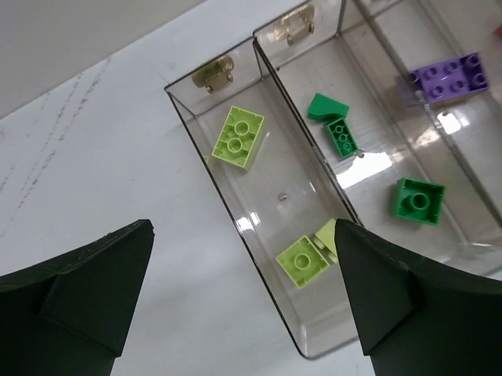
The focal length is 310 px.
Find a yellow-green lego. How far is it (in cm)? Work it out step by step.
Pixel: (302, 262)
Endpoints: (290, 246), (314, 277)
Span in the image = sqrt((314 - 290)^2 + (277 - 246)^2) = 39 px
True span ≈ 3.1 cm
Depth = focal length * true span / span in the image = 310 * 3.1 / 39 = 24.6 cm
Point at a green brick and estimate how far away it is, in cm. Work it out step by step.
Pixel: (417, 203)
Endpoints: (414, 219), (422, 181)
Span in the image = sqrt((422 - 414)^2 + (219 - 181)^2) = 39 px
True span ≈ 3.1 cm
Depth = focal length * true span / span in the image = 310 * 3.1 / 39 = 24.6 cm
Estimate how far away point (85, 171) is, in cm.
31.0
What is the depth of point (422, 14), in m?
0.274
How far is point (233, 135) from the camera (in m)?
0.275
